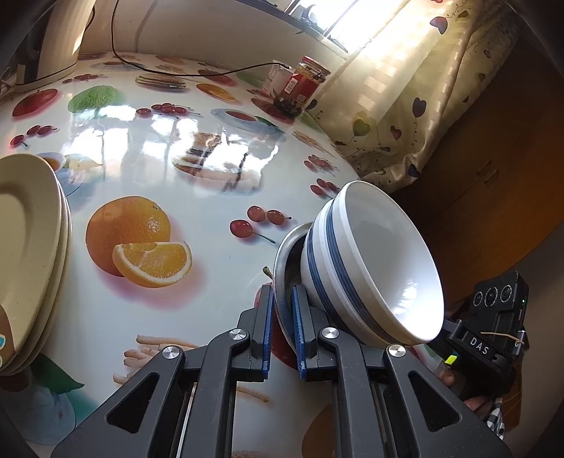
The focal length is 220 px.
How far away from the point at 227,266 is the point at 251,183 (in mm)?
100

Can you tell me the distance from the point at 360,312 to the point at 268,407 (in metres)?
0.088

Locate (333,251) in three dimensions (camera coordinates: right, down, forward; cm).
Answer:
(2.4, 0.7, 9.5)

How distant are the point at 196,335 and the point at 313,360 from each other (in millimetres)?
78

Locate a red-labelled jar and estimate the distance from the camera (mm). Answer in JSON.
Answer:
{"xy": [303, 85], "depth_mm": 347}

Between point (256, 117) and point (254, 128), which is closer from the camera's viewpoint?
point (254, 128)

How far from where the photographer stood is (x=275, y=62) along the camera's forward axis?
362mm

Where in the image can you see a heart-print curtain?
(405,95)

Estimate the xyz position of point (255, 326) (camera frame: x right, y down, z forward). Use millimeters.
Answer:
(-10, 38, 84)

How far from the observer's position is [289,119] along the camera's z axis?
39.7 centimetres

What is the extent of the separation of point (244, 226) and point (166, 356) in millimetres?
129

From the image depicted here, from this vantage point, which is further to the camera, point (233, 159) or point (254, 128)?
point (254, 128)

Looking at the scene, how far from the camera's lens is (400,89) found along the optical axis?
413 millimetres

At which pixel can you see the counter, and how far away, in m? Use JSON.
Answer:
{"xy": [152, 166], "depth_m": 0.159}

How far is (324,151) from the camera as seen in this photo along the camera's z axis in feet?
1.255

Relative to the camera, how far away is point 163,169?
0.164 metres

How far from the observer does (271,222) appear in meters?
0.200

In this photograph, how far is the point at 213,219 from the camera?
0.167m

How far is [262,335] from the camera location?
0.079 m

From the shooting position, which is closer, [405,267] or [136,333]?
[136,333]

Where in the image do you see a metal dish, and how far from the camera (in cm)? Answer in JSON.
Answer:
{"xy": [284, 257], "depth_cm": 12.8}
